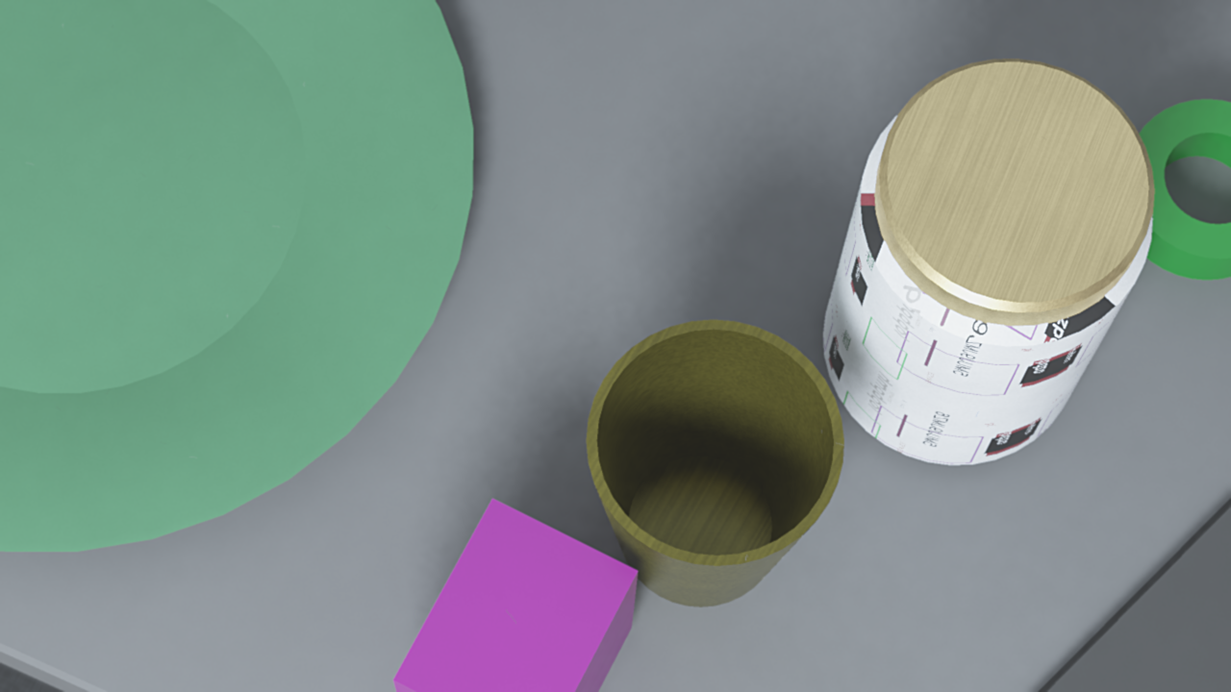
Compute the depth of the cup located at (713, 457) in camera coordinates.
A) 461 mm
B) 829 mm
B) 829 mm
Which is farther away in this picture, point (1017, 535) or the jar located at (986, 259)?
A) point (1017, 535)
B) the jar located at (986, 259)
A) point (1017, 535)
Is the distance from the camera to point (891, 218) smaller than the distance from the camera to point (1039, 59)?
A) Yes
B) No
A) Yes
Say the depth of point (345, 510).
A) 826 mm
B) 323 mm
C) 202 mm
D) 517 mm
A) 826 mm
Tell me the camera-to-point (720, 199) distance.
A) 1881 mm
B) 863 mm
B) 863 mm
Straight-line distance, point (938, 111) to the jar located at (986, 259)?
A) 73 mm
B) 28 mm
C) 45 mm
C) 45 mm
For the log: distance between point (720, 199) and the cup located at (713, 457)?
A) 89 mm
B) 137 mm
A) 89 mm
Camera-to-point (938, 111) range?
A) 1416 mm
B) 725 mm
B) 725 mm
